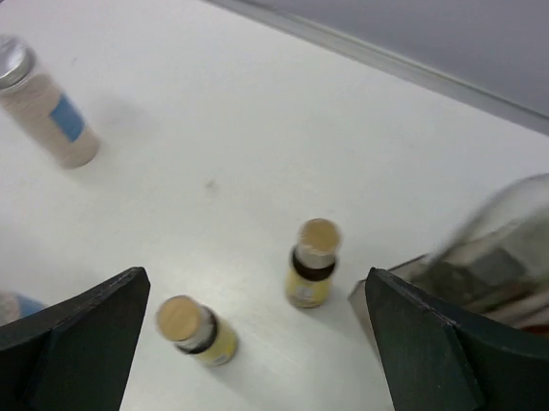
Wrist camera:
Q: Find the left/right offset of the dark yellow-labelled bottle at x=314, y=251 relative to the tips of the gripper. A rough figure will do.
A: My estimate is 0.04 meters to the right.
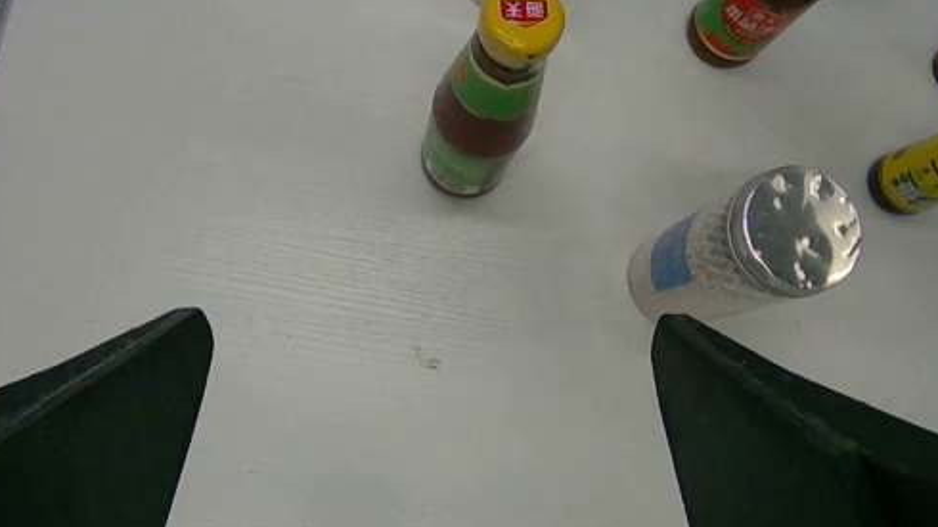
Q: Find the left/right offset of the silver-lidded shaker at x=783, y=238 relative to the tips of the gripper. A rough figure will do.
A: My estimate is 0.14 meters to the right.
